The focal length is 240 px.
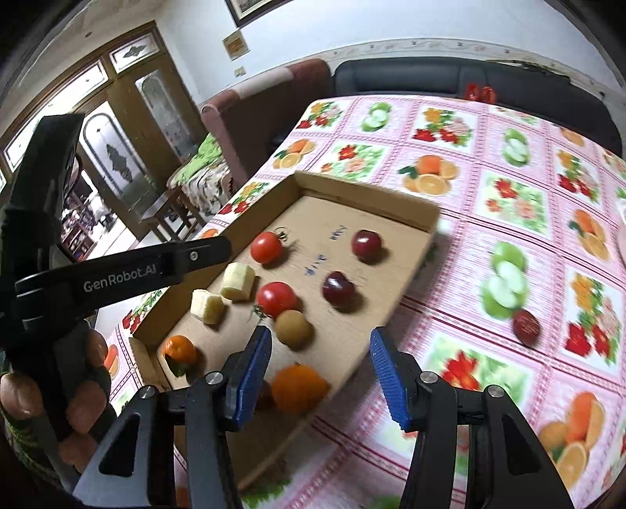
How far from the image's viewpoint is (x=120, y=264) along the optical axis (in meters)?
0.07

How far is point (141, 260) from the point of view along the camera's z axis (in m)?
0.08

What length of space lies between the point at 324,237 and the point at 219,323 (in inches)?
5.69

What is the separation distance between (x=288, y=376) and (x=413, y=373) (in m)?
0.09

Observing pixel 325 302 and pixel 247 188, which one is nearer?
pixel 325 302

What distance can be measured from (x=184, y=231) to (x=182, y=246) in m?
2.12

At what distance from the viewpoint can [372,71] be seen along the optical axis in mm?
1051

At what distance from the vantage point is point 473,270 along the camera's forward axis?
7.44 inches

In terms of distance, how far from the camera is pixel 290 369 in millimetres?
152

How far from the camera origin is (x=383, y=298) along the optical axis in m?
0.20

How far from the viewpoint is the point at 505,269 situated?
0.580 ft

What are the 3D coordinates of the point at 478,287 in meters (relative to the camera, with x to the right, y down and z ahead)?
(0.140, 0.015, 0.179)

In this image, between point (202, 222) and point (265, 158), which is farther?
point (202, 222)

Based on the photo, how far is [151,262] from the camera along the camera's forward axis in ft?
0.27

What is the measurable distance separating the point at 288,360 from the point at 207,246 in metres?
0.11

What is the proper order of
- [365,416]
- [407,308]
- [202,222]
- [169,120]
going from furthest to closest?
1. [169,120]
2. [202,222]
3. [407,308]
4. [365,416]

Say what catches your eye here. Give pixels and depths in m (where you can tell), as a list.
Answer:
- orange [299, 388]: 0.141 m
- dark date [526, 325]
- box [411, 221]: 0.235 m

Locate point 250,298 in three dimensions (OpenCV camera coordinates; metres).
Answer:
(-0.070, 0.029, 0.237)
